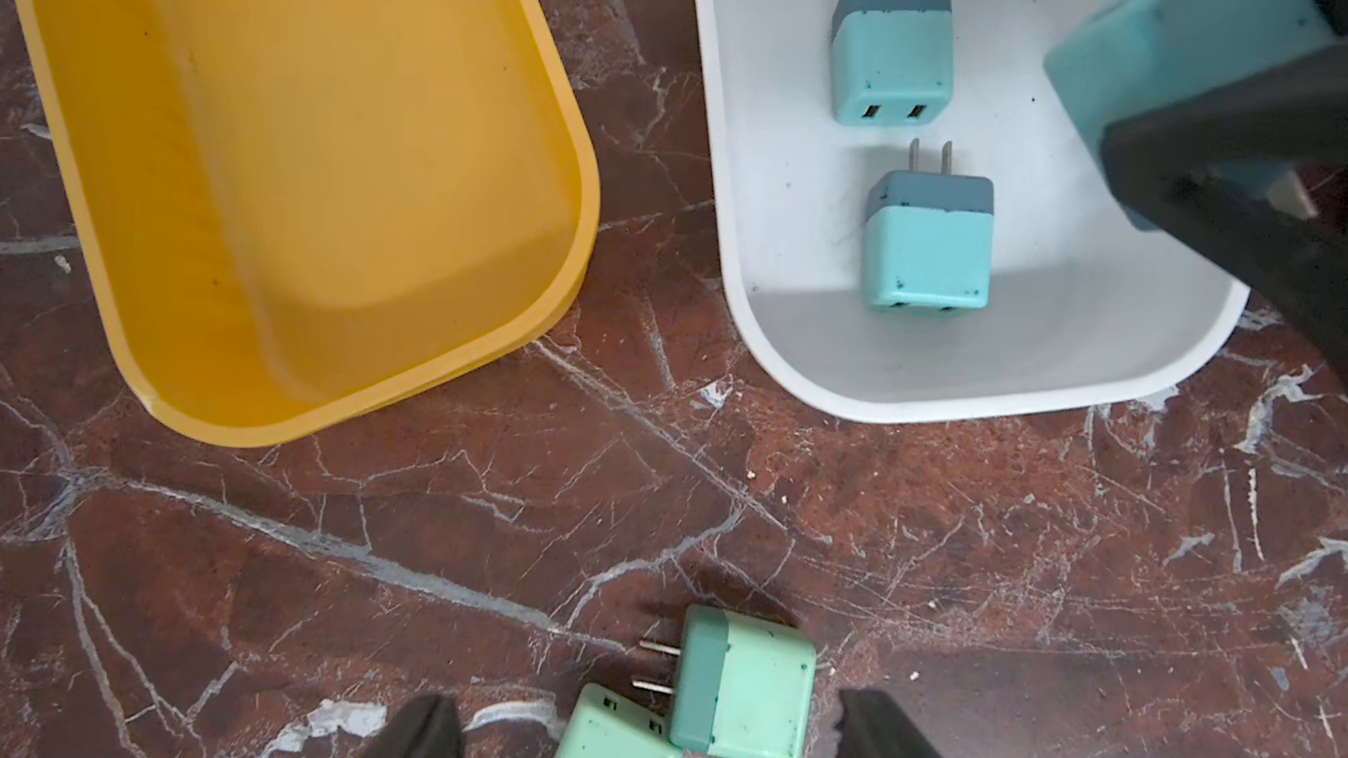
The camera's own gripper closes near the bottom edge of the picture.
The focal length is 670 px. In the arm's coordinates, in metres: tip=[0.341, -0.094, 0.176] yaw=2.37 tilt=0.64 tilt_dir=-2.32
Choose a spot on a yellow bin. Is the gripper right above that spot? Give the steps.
Yellow bin: at (335, 96)
Going straight down, the gripper lands at: (655, 563)
Error right in the picture ≈ -0.133 m
Error up in the picture ≈ 0.181 m
Picture right, in the arm's axes = (cos(yaw), sin(yaw)) = (cos(2.37), sin(2.37)) = (-0.717, 0.697)
Picture up, in the arm's axes = (-sin(yaw), cos(yaw)) = (-0.697, -0.717)
Move = error right × picture right + error up × picture up = -0.133 × (-0.717, 0.697) + 0.181 × (-0.697, -0.717) = (-0.031, -0.222) m
Target = tip + move = (0.341, -0.094) + (-0.031, -0.222) = (0.310, -0.316) m
Length of the move = √((-0.031)² + (-0.222)²) = 0.224 m
Lined up (within 0.02 m)? 0.224 ≥ 0.02, so no
